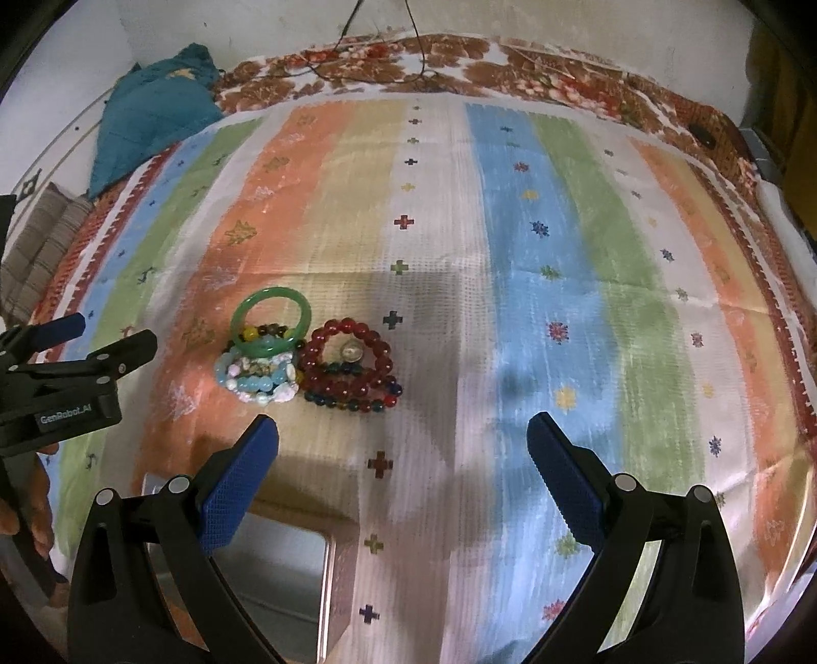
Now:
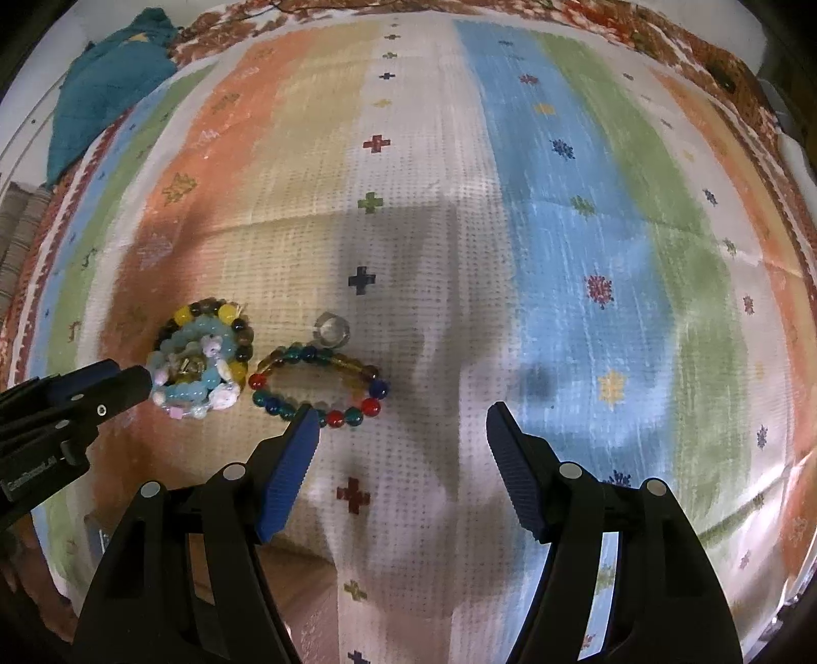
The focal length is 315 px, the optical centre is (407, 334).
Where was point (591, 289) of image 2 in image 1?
[550, 331]
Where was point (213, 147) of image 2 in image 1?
[269, 204]
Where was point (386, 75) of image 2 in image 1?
[410, 161]
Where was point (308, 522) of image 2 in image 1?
[343, 486]
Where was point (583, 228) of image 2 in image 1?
[548, 288]
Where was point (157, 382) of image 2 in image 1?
[230, 373]
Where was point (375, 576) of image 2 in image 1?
[392, 524]
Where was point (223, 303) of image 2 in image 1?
[287, 328]
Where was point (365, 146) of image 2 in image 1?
[395, 223]
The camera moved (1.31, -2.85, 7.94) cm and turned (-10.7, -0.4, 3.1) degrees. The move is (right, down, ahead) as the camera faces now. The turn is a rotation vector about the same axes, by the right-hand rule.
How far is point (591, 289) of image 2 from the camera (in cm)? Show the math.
Same point in image 1: (550, 331)
Lens distortion: too large to triangulate
Depth ≈ 16.1 cm
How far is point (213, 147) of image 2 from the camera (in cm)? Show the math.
Same point in image 1: (269, 204)
Lens distortion: too large to triangulate
Depth ≈ 22.3 cm
